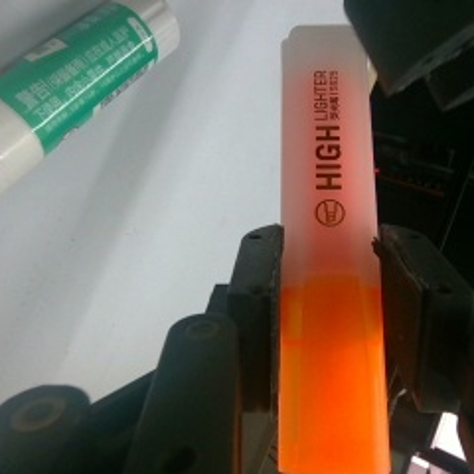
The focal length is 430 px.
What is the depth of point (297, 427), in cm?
8.0
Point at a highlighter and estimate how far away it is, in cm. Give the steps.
Location: (330, 297)
Endpoints: (282, 252), (371, 248)
Size in the image = sqrt((371 - 282)**2 + (252 - 248)**2) = 89 px
Real size ~ 1.8 cm
Depth = focal length * real size / size in the image = 430 * 1.8 / 89 = 8.7 cm
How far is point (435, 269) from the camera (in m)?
0.08
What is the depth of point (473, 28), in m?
0.08
